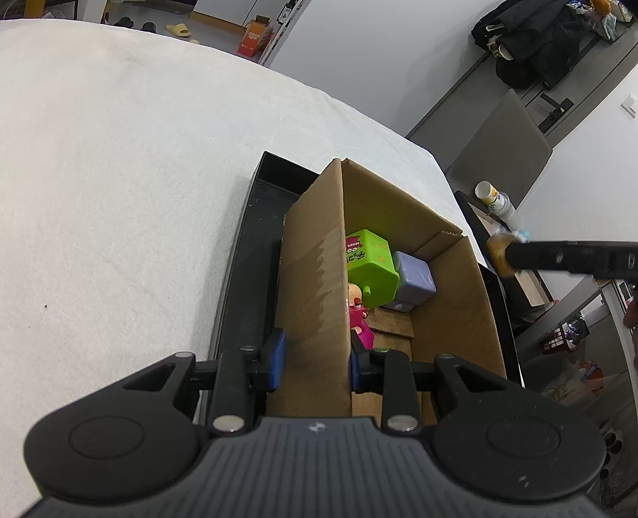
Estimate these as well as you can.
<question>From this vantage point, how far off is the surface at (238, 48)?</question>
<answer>165.7 centimetres.</answer>
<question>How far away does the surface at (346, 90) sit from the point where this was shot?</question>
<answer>139.4 centimetres.</answer>
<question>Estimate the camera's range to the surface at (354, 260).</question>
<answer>23.9 centimetres.</answer>
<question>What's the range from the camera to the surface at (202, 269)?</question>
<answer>22.3 centimetres.</answer>
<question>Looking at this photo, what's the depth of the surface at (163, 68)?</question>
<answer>34.7 centimetres.</answer>
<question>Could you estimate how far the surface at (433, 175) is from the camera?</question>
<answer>63.6 centimetres.</answer>
